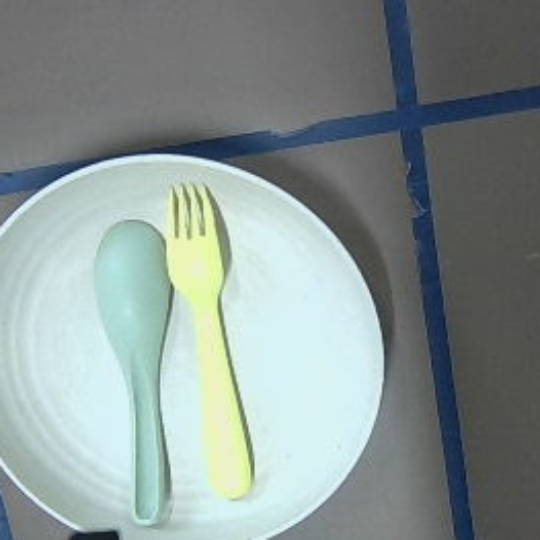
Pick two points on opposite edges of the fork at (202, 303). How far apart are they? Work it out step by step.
Real span ≈ 15.8 cm
Edges: (182, 184), (235, 498)
Apparent span = sqrt((235 - 182)^2 + (498 - 184)^2) = 318 px
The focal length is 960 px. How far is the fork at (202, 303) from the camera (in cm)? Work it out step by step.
Depth = focal length * real span / apparent span = 960 * 15.8 / 318 = 47.7 cm
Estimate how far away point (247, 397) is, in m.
0.480
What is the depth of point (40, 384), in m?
0.475
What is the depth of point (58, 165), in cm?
45.1
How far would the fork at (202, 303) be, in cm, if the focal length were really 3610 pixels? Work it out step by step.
Depth = focal length * real span / apparent span = 3610 * 15.8 / 318 = 179.4 cm
